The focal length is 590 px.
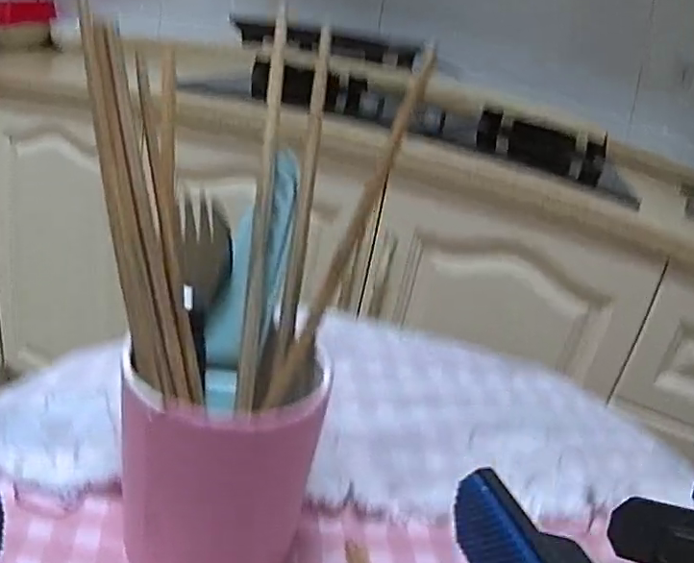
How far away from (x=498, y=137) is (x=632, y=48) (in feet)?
1.497

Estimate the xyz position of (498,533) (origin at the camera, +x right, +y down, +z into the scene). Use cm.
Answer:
(2.9, 4.4, 9.8)

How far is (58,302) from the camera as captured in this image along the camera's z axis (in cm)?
111.3

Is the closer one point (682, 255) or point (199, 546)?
point (199, 546)

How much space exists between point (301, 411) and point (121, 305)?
0.945m

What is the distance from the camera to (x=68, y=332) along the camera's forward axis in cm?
114.1

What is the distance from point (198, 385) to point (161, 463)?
46mm

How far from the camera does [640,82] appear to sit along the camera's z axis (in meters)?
1.141

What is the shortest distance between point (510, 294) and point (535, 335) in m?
0.071

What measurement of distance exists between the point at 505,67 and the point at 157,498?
1.248m

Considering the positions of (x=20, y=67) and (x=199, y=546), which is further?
(x=20, y=67)

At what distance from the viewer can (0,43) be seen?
133.0 centimetres

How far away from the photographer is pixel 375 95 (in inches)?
35.81

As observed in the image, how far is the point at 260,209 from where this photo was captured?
0.829ft

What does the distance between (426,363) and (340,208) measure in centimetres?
43.9

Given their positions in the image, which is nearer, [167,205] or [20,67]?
[167,205]

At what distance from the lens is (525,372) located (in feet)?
1.535

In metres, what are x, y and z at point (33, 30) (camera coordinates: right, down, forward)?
(-0.834, -0.724, 1.373)

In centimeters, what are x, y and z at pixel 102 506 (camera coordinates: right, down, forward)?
(-12.0, 11.4, 26.4)

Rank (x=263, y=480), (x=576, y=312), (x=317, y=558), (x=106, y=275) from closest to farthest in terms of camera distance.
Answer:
(x=263, y=480) < (x=317, y=558) < (x=576, y=312) < (x=106, y=275)

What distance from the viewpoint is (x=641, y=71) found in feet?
3.712

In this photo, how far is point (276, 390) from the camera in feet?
0.784

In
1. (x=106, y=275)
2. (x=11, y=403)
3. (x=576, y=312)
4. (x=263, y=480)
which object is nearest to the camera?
(x=263, y=480)
